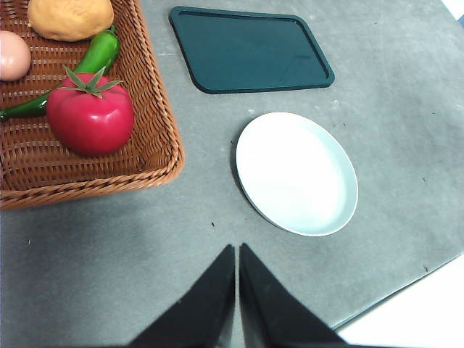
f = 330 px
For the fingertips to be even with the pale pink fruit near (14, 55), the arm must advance 25 centimetres.
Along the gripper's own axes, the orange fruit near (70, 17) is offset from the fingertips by 18 centimetres to the left, 11 centimetres up and 29 centimetres forward.
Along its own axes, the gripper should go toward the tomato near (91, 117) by 13 centimetres to the left and 2 centimetres up.
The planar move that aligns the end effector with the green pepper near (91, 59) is 17 centimetres to the left and 6 centimetres up.
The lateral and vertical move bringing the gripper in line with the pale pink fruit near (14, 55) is 23 centimetres to the left and 7 centimetres up.
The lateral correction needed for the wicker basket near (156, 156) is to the left.
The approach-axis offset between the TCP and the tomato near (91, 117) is 19 centimetres.
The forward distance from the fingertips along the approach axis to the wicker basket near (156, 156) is 23 centimetres.
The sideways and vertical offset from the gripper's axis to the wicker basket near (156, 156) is 9 centimetres to the left and 4 centimetres down.
